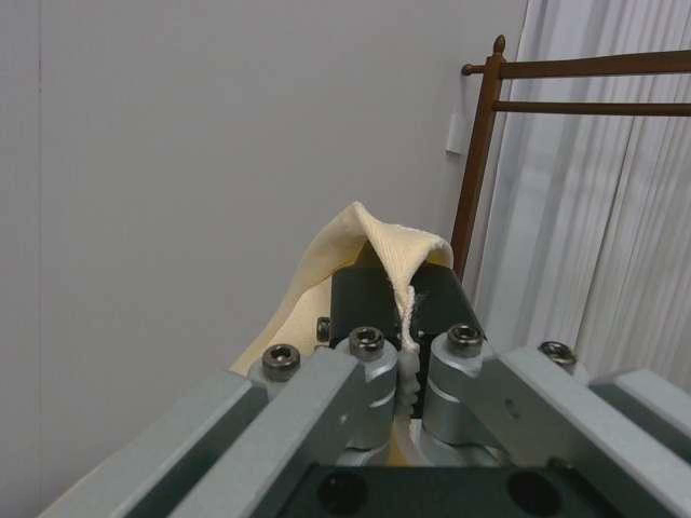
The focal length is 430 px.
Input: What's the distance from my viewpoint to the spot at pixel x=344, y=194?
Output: Approximately 778 mm
